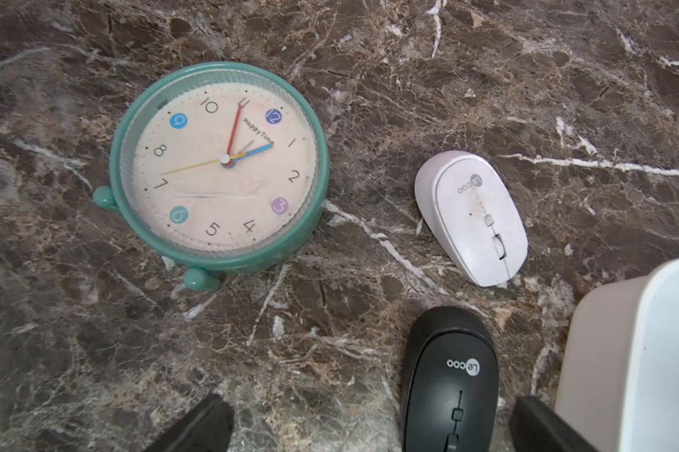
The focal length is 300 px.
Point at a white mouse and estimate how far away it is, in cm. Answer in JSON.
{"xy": [466, 204], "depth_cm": 20.3}
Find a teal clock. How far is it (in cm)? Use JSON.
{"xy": [220, 159], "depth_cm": 18.2}
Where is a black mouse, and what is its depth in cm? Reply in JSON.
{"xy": [450, 359], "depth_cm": 17.9}
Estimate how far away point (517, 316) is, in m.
0.22
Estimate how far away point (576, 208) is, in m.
0.25
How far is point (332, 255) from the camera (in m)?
0.21
